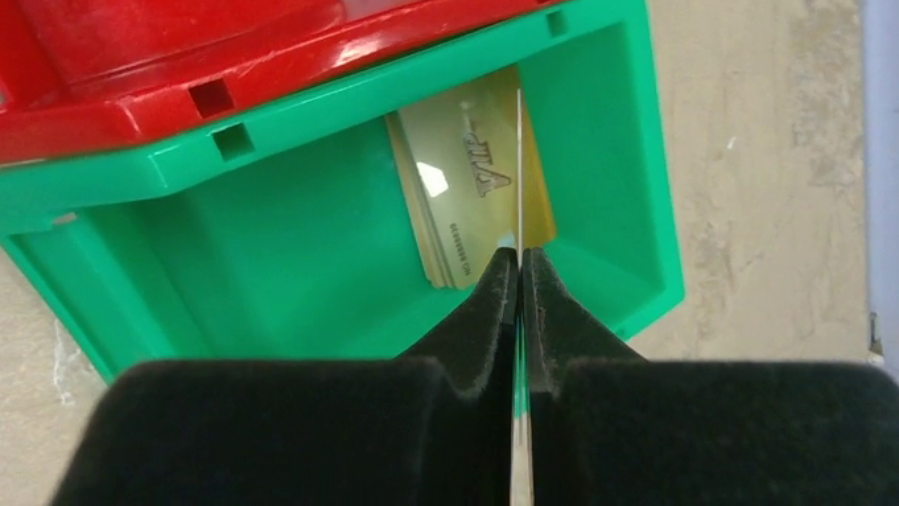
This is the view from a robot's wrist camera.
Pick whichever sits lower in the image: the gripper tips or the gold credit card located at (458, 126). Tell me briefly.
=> The gripper tips are lower in the image.
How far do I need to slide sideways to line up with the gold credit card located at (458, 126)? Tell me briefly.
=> Estimate: 1.0 in to the left.
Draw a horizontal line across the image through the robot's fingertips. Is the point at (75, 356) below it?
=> Yes.
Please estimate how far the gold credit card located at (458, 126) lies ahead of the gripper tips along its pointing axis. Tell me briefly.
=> About 3.3 in.
